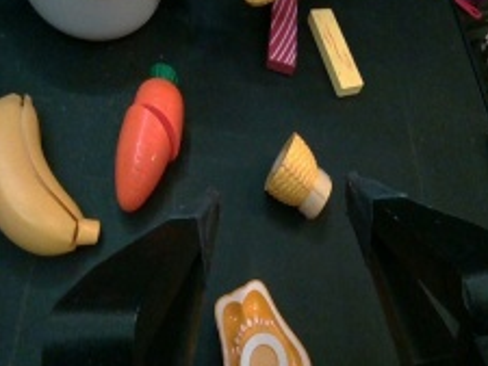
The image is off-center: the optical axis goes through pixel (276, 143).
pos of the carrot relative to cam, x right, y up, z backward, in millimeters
(-78, 5, -210)
